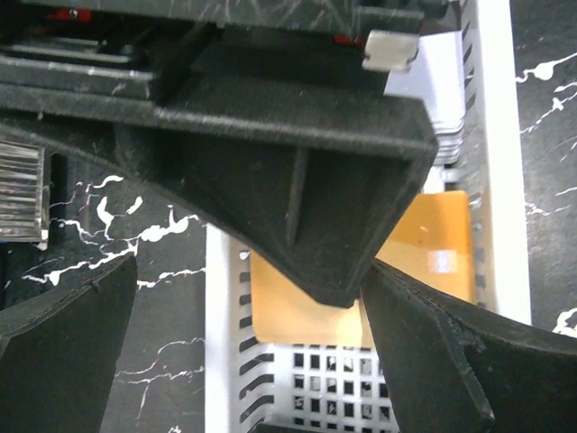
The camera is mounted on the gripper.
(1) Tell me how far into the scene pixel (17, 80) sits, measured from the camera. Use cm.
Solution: Somewhere near 7.0 centimetres.
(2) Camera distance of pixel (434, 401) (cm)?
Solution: It's 9.5 centimetres away.
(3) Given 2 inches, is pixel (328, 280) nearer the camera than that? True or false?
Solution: False.
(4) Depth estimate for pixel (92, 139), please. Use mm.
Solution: Its depth is about 86 millimetres.
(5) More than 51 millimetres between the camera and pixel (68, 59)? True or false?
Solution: True.
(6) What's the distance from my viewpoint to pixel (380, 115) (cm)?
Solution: Approximately 7.6 centimetres.
